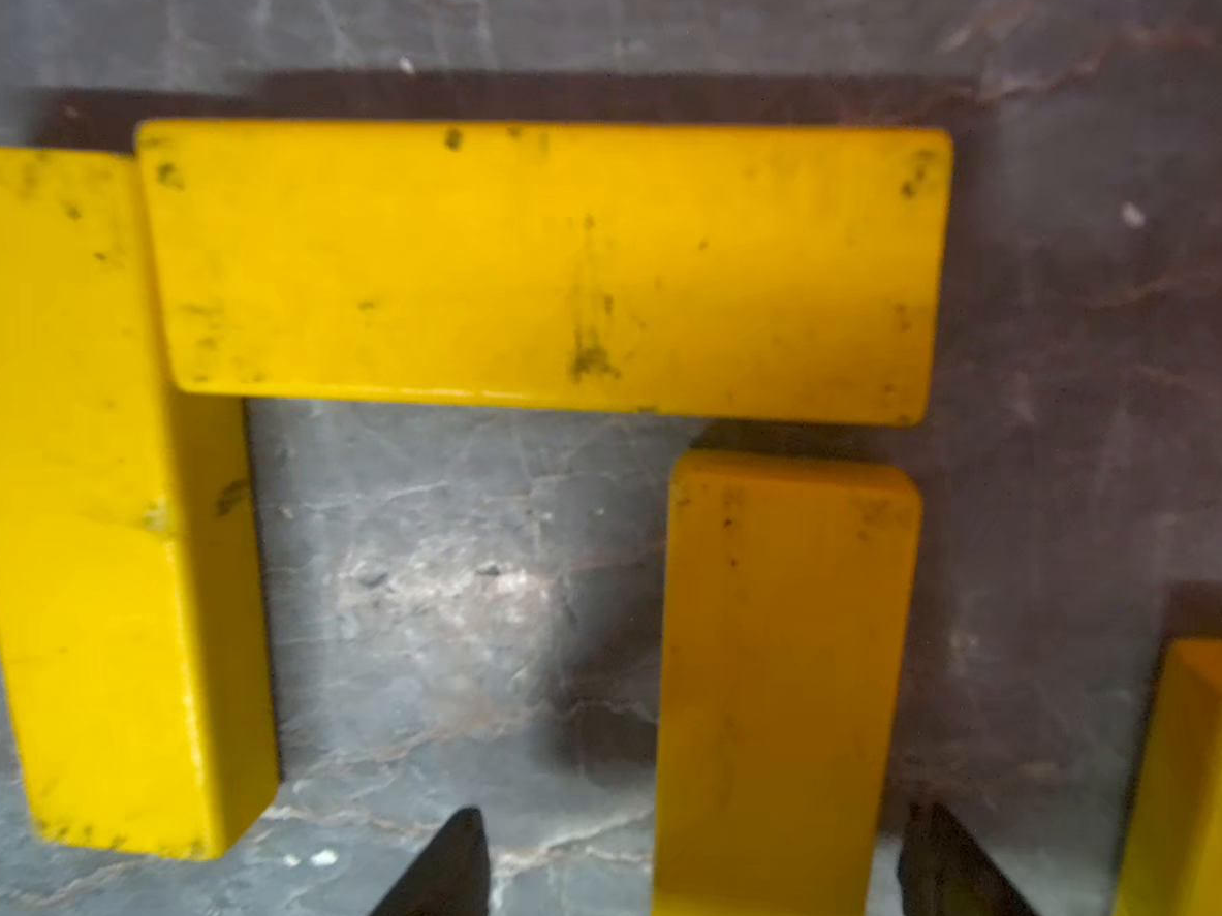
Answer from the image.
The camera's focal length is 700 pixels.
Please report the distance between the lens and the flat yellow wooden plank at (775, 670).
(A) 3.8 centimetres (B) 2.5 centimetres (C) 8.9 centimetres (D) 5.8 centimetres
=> C
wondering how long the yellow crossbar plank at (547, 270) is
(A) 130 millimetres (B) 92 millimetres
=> B
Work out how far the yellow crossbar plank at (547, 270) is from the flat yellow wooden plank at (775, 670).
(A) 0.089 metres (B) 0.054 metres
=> B
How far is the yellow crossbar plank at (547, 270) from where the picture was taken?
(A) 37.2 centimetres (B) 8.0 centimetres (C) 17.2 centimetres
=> B
